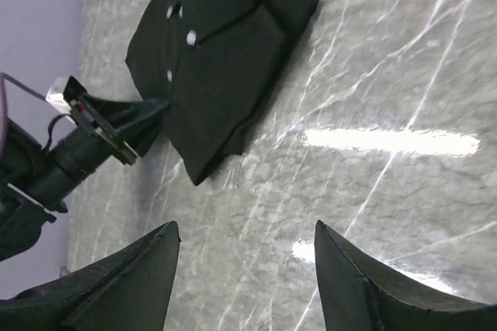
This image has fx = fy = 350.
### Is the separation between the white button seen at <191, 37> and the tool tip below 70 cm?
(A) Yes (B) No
A

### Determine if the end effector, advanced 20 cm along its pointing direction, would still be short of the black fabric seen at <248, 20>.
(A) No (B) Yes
B

